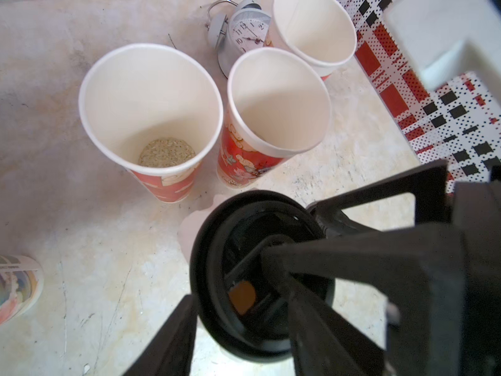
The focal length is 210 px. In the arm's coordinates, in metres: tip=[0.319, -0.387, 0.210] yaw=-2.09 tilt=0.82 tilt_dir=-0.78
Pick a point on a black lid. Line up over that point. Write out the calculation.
Black lid: pixel (217, 260)
Going straight down, the gripper lands at: (237, 302)
Offset right in the image ≈ -0.010 m
Offset up in the image ≈ 0.018 m
Image right, in the arm's axes = (cos(yaw), sin(yaw)) = (cos(-2.09), sin(-2.09)) = (-0.496, -0.868)
Image up, in the arm's axes = (-sin(yaw), cos(yaw)) = (0.868, -0.496)
Move = offset right × image right + offset up × image up = -0.010 × (-0.496, -0.868) + 0.018 × (0.868, -0.496) = (0.021, 0.000) m
Goal = tip + move = (0.319, -0.387) + (0.021, 0.000) = (0.340, -0.387) m
Distance to move = √(0.021² + 0.000²) = 0.021 m
Already lined up (within 0.02 m)? 0.021 ≥ 0.02, so no
